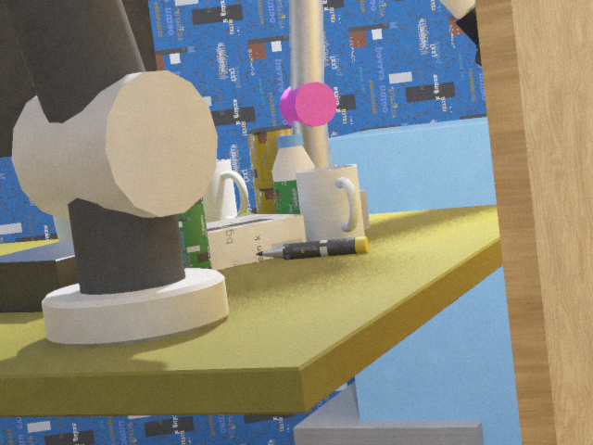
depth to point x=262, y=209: 5ft
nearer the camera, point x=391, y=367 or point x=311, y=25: point x=311, y=25
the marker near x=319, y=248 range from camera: 4ft
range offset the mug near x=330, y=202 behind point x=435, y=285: 1ft
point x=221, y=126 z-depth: 13ft
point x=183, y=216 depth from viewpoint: 4ft
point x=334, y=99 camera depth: 5ft
